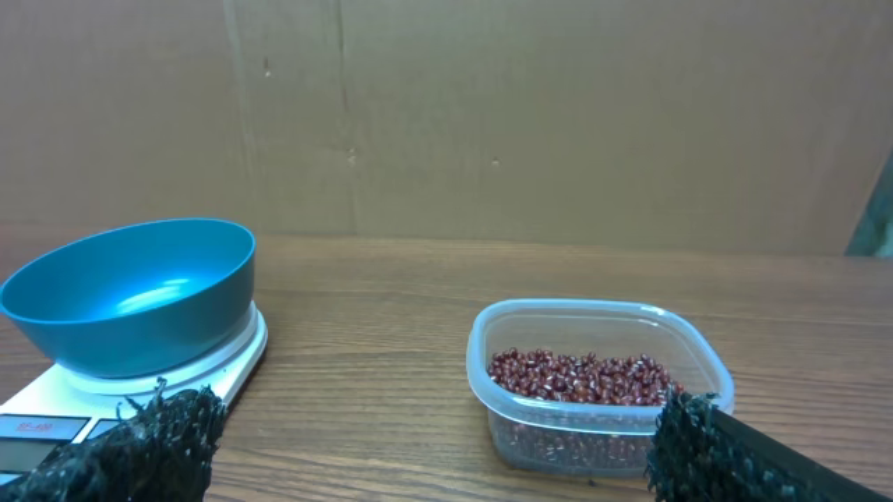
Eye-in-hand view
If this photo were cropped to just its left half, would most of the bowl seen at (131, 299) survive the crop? yes
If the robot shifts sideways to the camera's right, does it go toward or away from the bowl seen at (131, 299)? away from
